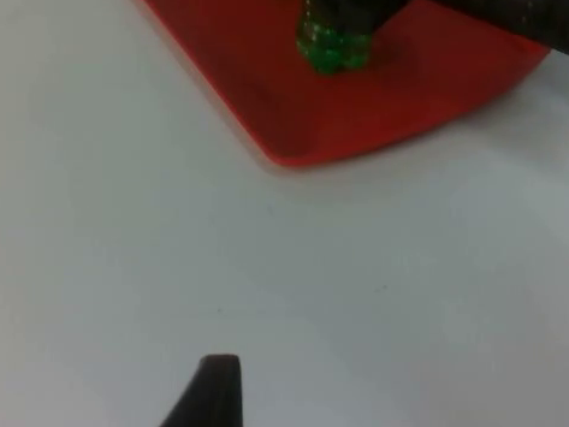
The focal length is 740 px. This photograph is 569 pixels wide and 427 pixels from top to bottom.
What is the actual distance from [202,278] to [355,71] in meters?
0.222

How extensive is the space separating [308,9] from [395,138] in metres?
0.124

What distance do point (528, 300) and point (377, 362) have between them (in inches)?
4.10

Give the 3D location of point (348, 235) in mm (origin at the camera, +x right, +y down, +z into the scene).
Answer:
(42, 14, 490)

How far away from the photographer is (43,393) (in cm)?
42.2

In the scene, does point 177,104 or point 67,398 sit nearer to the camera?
point 67,398

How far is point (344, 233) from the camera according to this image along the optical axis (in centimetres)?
49.1

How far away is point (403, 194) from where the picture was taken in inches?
20.15

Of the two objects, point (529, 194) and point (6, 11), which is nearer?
point (529, 194)

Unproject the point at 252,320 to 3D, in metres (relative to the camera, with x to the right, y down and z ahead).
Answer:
(-0.020, 0.065, 0.450)

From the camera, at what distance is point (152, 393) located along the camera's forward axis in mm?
421

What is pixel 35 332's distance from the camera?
446 millimetres

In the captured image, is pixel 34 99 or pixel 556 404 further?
pixel 34 99

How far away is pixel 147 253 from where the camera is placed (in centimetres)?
48.2

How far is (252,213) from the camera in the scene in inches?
19.77

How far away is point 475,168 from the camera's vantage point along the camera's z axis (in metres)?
0.525

